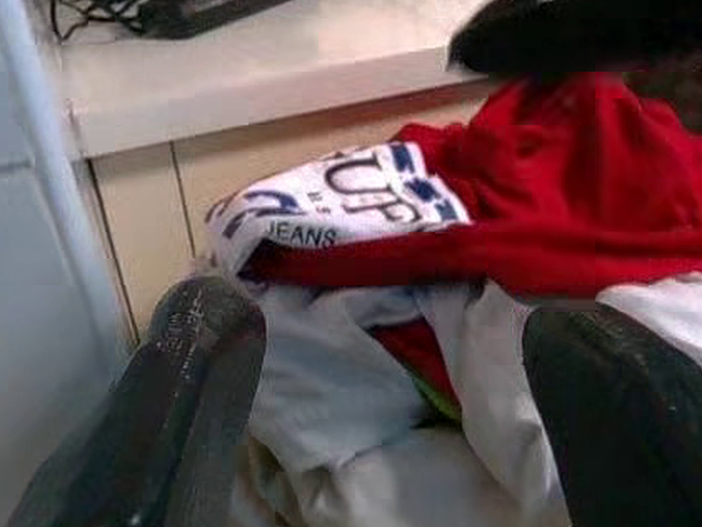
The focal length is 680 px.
[request] From the camera's viewpoint, is the surface at column 220, row 289 closer in than the surface at column 657, row 32? Answer yes or no.
[reply] yes
[request] How far back from the lens is the surface at column 15, row 409? Use a full sentence.
[reply] The estimated depth of the surface at column 15, row 409 from the camera is 0.304 m.
[request] What's the camera depth reading for the surface at column 356, row 97? Use a full sentence.
[reply] From the lens, the surface at column 356, row 97 is about 0.588 m away.
[request] Depth estimate for the surface at column 65, row 306, please. Use a full sentence.
[reply] The camera depth at the surface at column 65, row 306 is 0.290 m.
[request] I need the actual distance from the surface at column 356, row 97 to the surface at column 454, row 104, not the on-screen one. Use a full sentence.
[reply] Measured in 3D, the distance from the surface at column 356, row 97 to the surface at column 454, row 104 is 0.117 m.
[request] Could you estimate how far the surface at column 0, row 391 is from the camera? Use a full sentence.
[reply] The surface at column 0, row 391 sits 0.296 m from the camera.
[request] Work out how far the surface at column 15, row 409 is from the surface at column 0, row 391. Use a full sentence.
[reply] In the real scene, the surface at column 15, row 409 and the surface at column 0, row 391 are separated by 0.013 m, point to point.
